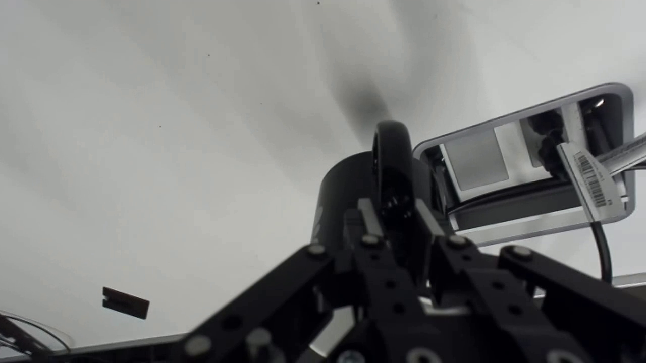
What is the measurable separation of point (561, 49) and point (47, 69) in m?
0.411

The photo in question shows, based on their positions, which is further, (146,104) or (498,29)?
(146,104)

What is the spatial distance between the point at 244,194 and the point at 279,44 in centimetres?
17.8

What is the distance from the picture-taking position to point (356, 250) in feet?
0.404

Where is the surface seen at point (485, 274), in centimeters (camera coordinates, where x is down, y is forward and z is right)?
(2.6, 10.3, 4.5)

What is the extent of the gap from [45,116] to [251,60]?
224 mm

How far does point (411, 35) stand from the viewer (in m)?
0.266

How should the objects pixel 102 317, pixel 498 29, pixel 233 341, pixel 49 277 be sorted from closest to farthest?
pixel 233 341, pixel 498 29, pixel 49 277, pixel 102 317

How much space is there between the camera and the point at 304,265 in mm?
113

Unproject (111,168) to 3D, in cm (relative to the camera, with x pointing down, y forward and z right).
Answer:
(-1.6, 40.0, -23.0)

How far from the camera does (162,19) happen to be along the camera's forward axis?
0.920ft

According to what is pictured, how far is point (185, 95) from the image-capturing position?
0.324 metres

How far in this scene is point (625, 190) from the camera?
32.7cm

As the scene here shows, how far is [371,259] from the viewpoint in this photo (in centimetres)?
11.7

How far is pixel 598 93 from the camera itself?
27.5 centimetres

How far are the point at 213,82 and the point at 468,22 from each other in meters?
0.203

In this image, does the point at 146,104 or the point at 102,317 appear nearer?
the point at 146,104

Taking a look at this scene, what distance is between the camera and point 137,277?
559 millimetres

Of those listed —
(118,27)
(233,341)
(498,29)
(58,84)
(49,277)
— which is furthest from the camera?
(49,277)

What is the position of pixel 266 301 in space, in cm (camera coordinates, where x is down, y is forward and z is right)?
(3.1, 9.7, -1.5)

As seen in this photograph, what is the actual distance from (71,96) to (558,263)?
15.44 inches

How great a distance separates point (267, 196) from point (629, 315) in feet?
1.106

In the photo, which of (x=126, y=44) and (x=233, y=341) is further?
(x=126, y=44)
